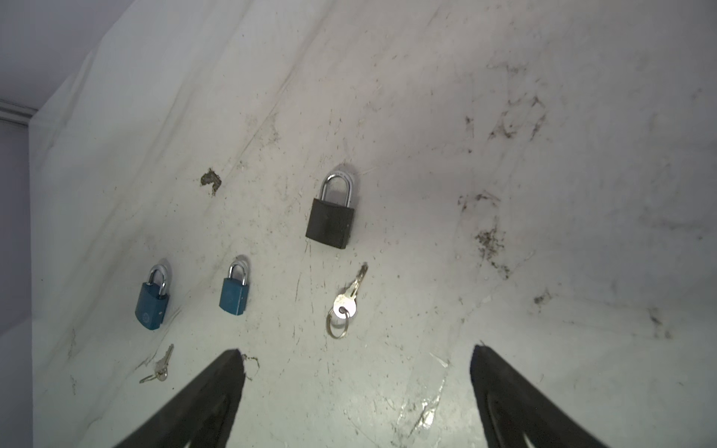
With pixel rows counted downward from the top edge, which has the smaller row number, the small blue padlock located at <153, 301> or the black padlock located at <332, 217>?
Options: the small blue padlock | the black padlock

the black padlock

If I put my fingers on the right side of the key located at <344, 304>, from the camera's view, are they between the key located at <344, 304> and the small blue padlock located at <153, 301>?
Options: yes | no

no

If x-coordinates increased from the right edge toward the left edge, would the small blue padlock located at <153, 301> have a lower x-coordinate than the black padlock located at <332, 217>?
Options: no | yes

no

